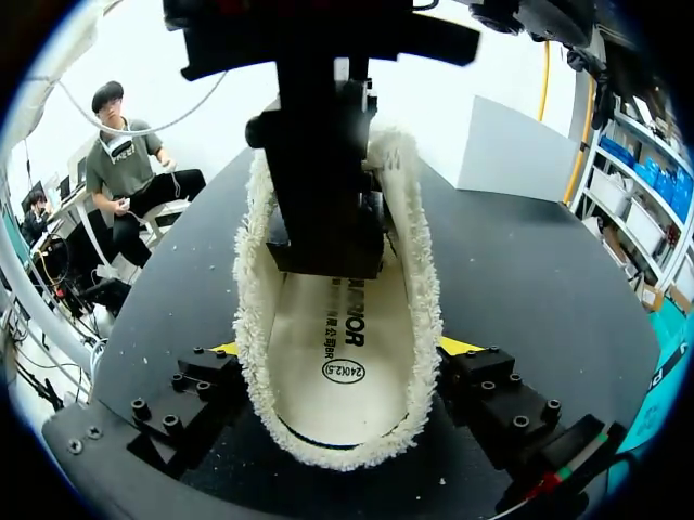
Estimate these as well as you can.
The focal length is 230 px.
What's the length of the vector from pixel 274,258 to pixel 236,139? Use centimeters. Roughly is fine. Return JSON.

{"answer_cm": 155}

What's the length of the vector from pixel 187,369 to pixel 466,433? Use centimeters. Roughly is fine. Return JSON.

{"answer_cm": 13}

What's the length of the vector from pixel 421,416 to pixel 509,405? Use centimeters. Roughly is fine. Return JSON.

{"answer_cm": 3}

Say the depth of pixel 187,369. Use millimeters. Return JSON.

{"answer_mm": 63}

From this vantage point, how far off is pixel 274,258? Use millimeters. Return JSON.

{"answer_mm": 104}

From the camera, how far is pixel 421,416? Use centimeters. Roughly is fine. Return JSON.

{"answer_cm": 7}

